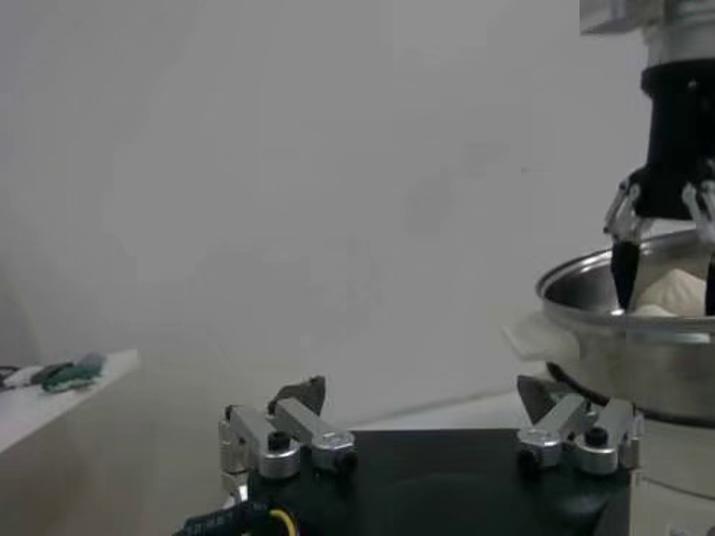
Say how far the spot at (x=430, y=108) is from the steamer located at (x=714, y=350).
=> 50.4cm.
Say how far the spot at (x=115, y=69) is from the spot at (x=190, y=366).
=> 45.2cm.
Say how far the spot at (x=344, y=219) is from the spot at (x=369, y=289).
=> 11.1cm.
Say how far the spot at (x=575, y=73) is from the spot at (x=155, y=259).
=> 67.3cm.
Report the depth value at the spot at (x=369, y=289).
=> 72.7cm.
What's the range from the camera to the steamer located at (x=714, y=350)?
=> 27.0cm.
